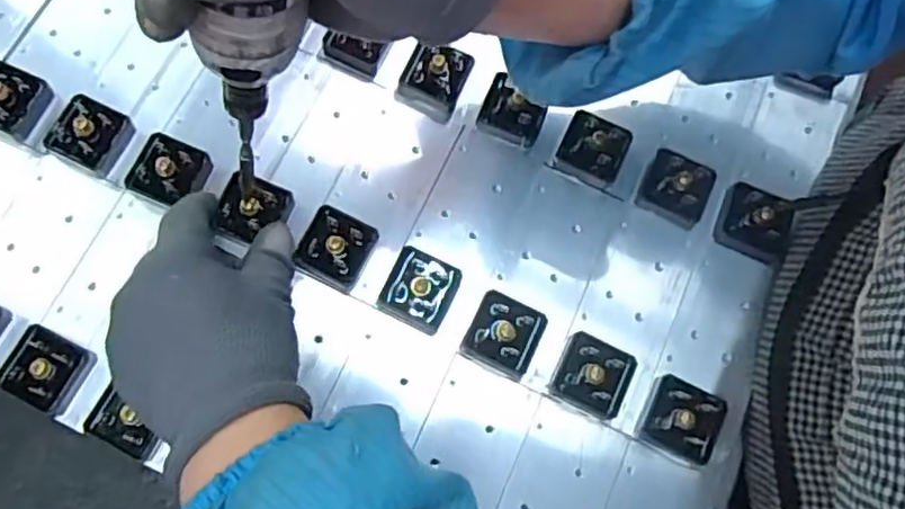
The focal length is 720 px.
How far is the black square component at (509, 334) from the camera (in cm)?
37.7
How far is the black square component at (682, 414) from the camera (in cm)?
36.3
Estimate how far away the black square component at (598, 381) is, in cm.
37.2
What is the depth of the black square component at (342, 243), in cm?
38.4
